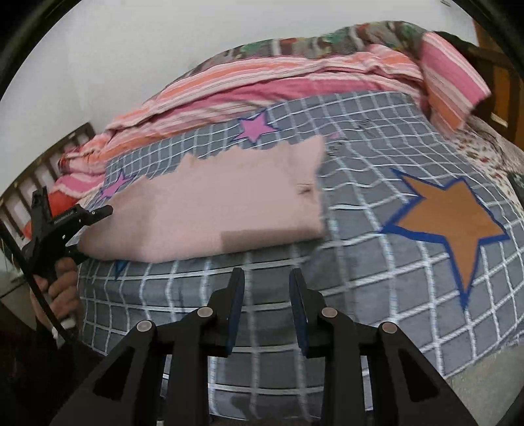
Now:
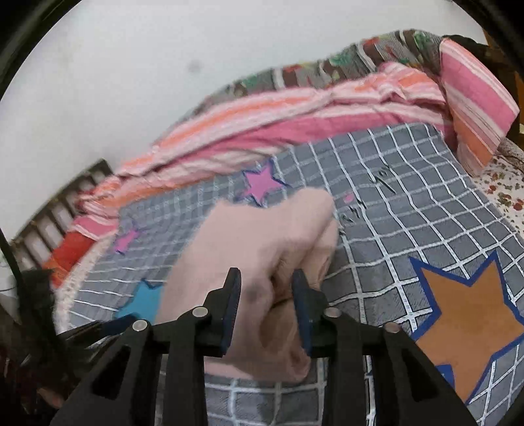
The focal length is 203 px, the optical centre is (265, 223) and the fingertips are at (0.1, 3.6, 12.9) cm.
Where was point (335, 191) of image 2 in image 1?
[323, 133]
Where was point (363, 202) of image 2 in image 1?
[347, 139]
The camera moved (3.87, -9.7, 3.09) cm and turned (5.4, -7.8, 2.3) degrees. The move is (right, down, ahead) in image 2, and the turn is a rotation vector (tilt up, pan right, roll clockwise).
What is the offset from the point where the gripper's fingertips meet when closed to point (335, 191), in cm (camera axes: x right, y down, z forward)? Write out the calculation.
In image 1: (323, 133)
Lens distortion: too large to triangulate
Depth: about 32.9 cm
Right of the camera: about 11.8 cm
Down from the camera: about -5.5 cm
From the fingertips = (right, down, depth) - fingertips = (11.8, -5.5, 32.9) - (0.1, 3.6, 12.9) = (11.7, -9.1, 20.0) cm
Between the fingers? no
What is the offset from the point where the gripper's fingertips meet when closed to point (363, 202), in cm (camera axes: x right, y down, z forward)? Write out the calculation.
In image 1: (347, 139)
Lens distortion: too large to triangulate
Depth: about 28.4 cm
Right of the camera: about 14.9 cm
Down from the camera: about -3.3 cm
From the fingertips = (right, down, depth) - fingertips = (14.9, -3.3, 28.4) - (0.1, 3.6, 12.9) = (14.8, -6.9, 15.5) cm
Between the fingers? no
